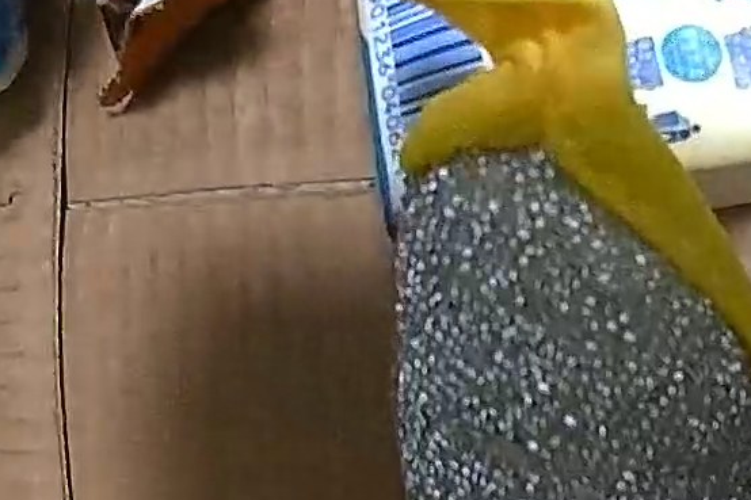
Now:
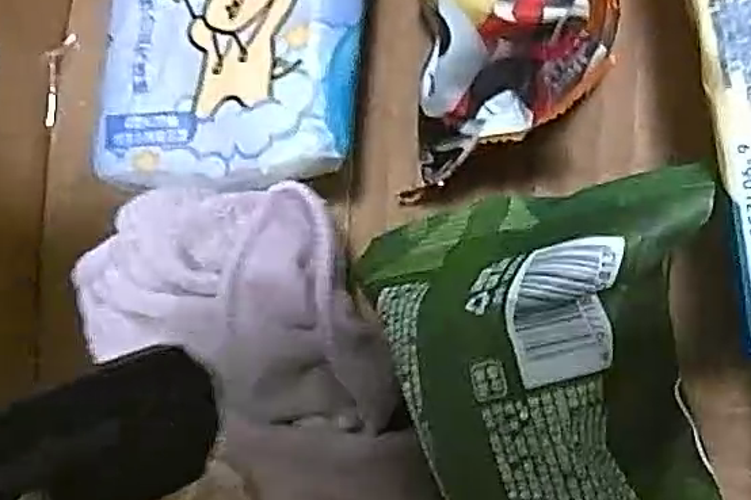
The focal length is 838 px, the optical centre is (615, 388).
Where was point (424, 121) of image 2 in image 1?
[102, 12]
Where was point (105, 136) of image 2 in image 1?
out of view
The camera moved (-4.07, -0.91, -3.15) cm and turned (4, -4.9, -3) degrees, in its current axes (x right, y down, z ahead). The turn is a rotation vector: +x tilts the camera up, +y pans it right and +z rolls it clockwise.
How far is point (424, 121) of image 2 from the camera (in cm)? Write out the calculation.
Match in image 1: (102, 12)
Lens distortion: too large to triangulate
Depth ~ 15.9 cm
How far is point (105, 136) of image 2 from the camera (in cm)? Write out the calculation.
Match in image 1: out of view, so can't triangulate
Depth ~ 15.8 cm
